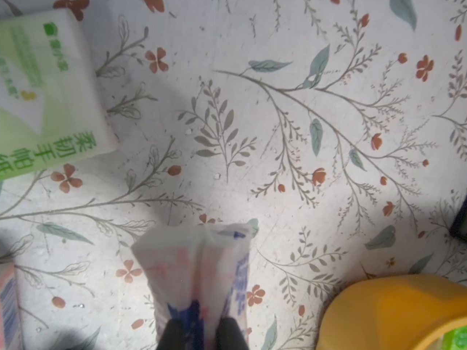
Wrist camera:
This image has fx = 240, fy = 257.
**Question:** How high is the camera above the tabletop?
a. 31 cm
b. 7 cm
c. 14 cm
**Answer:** c

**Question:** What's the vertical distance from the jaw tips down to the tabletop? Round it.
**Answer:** 6 cm.

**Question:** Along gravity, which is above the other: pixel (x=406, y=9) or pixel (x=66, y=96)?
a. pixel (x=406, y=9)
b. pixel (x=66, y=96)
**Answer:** b

